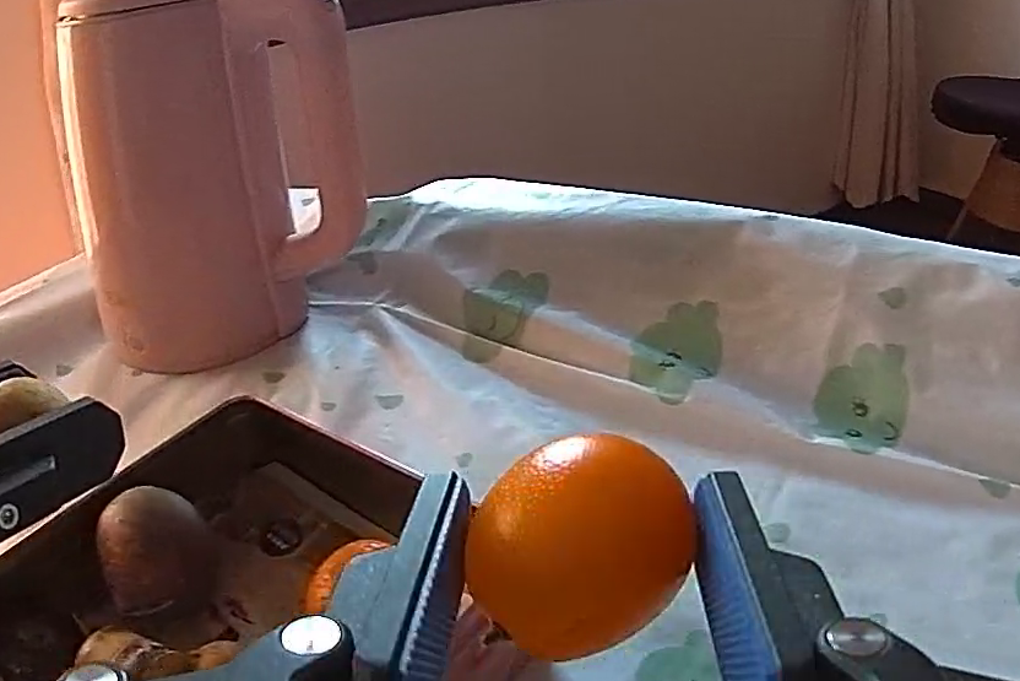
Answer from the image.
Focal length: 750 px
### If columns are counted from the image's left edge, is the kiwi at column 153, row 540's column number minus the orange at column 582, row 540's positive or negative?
negative

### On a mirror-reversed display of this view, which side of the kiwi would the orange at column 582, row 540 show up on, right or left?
left

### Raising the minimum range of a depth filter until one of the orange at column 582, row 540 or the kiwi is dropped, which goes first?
the orange

